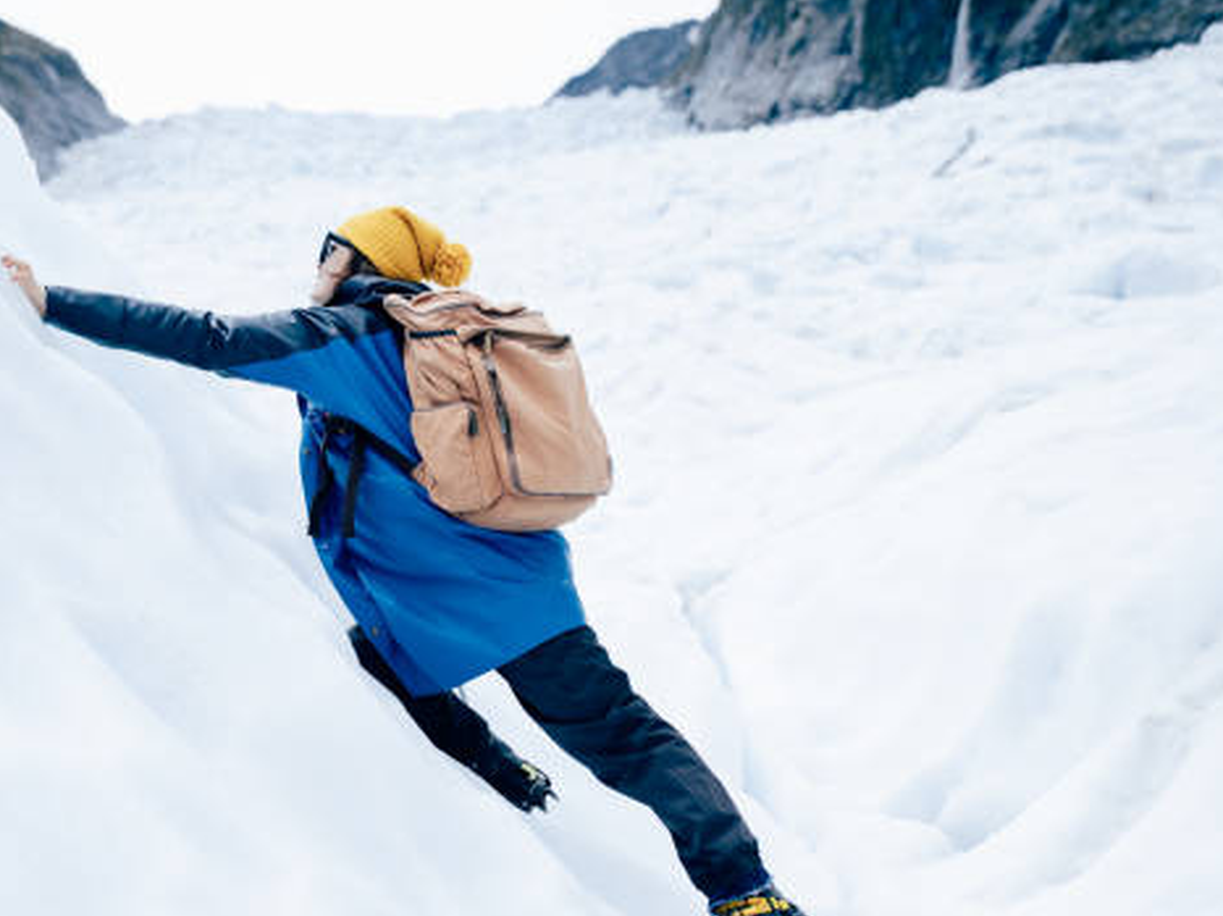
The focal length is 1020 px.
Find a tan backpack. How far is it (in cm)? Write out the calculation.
Location: (499, 413)
Edges: (429, 292), (562, 523)
Size in pixels = √((562 - 429)² + (523 - 292)²) = 267 px
Real size ≈ 45.1 cm
Depth = focal length × real size / size in pixels = 1020 × 45.1 / 267 = 172.3 cm
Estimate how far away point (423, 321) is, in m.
1.732
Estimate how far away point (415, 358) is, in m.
1.728
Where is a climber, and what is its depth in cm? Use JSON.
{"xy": [452, 570], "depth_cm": 178.7}
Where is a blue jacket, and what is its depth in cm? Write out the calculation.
Location: (394, 528)
Edges: (64, 287), (526, 649)
Size in pixels = √((526 - 64)² + (649 - 287)²) = 587 px
Real size ≈ 103.1 cm
Depth = focal length × real size / size in pixels = 1020 × 103.1 / 587 = 179.2 cm
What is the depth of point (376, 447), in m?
1.824
